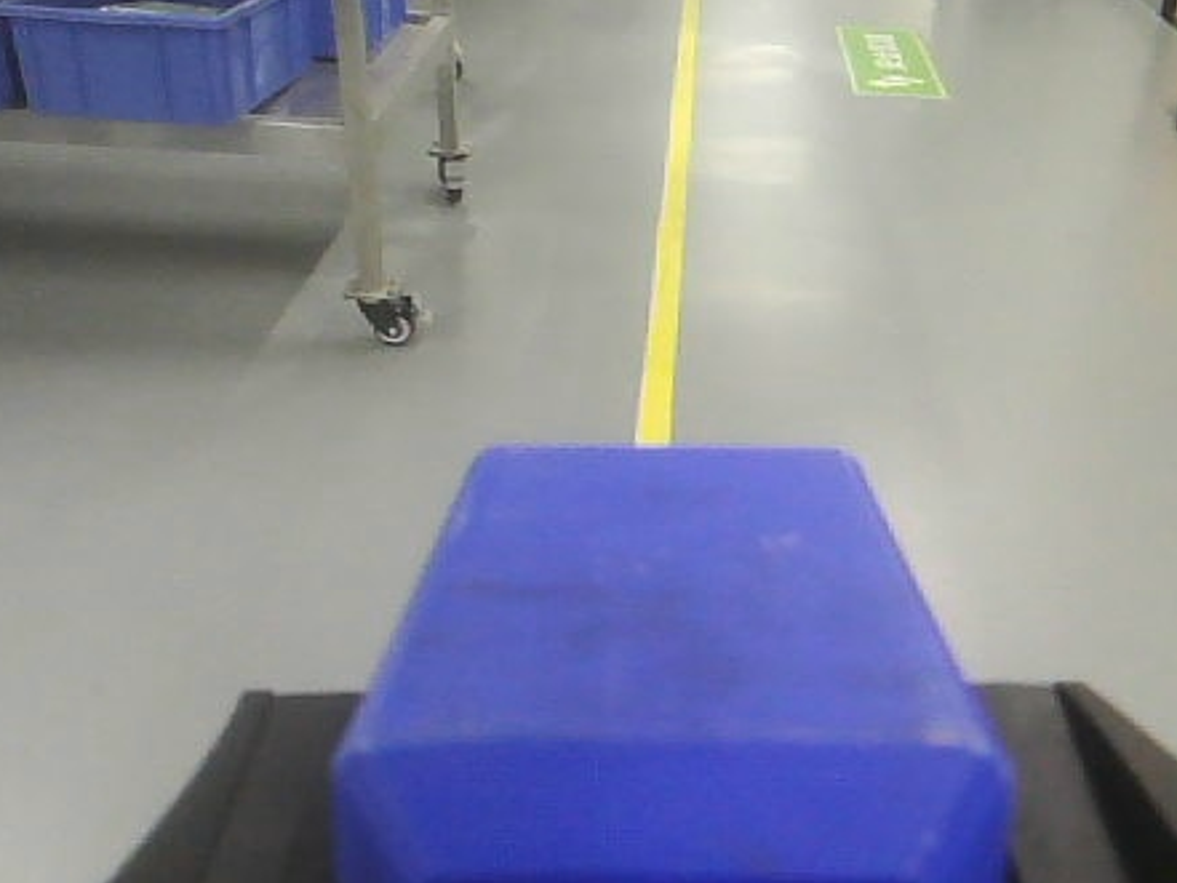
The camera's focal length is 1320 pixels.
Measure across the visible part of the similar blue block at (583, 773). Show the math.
Physical size ≈ 4.1 cm
Edge pixels: (334, 773), (1010, 773)
Apparent size = 1010 − 334 = 676 px
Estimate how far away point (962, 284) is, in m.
2.569
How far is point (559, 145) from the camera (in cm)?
319.5
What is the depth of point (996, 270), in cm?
263.7
